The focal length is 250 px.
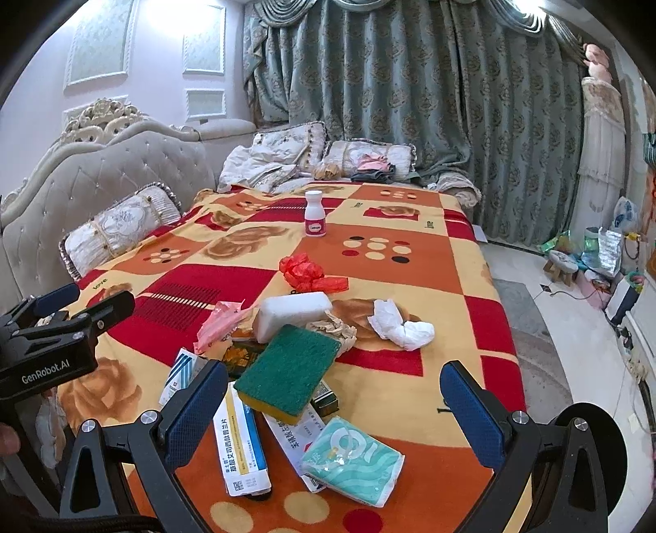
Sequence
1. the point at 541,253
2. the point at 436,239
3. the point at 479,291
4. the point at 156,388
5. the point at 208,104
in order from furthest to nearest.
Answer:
the point at 541,253 > the point at 208,104 > the point at 436,239 > the point at 479,291 > the point at 156,388

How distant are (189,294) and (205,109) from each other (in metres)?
1.962

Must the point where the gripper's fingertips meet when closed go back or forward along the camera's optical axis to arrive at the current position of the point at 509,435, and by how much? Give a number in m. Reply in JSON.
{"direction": "back", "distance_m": 0.077}

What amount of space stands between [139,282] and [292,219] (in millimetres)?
472

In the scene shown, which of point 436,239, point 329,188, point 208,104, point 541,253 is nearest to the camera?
point 436,239

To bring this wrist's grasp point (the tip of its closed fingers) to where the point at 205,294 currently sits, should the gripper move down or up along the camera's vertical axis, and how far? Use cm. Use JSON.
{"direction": "up", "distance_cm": 3.0}

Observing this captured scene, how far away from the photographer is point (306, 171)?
1733mm

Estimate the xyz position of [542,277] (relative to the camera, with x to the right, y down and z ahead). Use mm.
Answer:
(1491, -100, 1312)

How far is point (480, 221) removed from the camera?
1.798 m

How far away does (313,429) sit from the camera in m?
0.205

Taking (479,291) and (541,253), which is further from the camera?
(541,253)

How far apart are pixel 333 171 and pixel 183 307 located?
140.0 cm

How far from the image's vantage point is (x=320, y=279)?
15.48 inches

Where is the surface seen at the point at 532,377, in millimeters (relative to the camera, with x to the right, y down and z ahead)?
(807, 343, 724)

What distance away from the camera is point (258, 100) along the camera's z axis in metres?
1.830

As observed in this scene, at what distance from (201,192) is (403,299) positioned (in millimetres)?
1164

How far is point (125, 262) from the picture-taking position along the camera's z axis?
652 mm

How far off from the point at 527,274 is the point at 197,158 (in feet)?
7.700

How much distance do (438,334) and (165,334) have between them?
0.406 metres

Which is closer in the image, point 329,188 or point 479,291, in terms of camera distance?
point 479,291

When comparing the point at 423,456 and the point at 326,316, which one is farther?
the point at 326,316

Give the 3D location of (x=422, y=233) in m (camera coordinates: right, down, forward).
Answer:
(0.234, -0.149, 0.602)

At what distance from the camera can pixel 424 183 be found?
4.742 ft

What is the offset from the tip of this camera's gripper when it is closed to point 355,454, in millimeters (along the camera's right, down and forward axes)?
(18, 88, 36)

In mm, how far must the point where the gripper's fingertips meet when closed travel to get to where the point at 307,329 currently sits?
162

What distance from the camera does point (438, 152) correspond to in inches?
60.99

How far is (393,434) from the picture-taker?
0.702 feet
